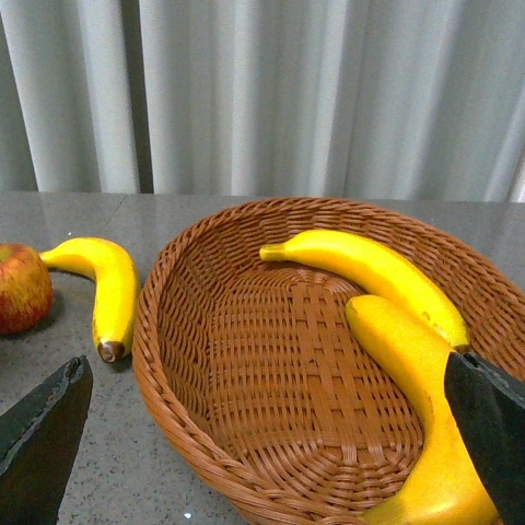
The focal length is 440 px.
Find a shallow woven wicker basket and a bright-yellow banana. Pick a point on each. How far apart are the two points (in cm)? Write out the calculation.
Shallow woven wicker basket: at (258, 385), depth ≈ 29.4 cm
Bright-yellow banana: at (351, 256), depth ≈ 38.7 cm
Offset in the image plane ≈ 12.8 cm
Depth offset = 38.7 − 29.4 = 9.3 cm
Total distance = √(offset in the image plane² + depth offset²) = √(12.8² + 9.3²) = 15.8 cm
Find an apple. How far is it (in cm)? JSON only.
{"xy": [6, 298], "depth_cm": 32.9}
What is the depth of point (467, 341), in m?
0.29
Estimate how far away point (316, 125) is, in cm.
61.4
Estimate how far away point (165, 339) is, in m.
0.28
